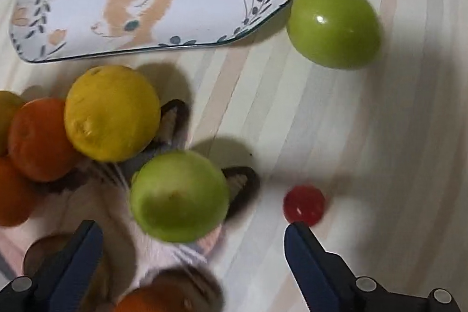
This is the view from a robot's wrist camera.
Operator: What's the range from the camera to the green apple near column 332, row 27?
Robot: Around 13.3 centimeters.
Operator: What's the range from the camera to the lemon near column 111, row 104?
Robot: Around 15.7 centimeters.
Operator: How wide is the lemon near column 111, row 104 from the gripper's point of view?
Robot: Around 5.7 centimeters.
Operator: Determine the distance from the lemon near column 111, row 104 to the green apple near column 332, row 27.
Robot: Around 12.7 centimeters.
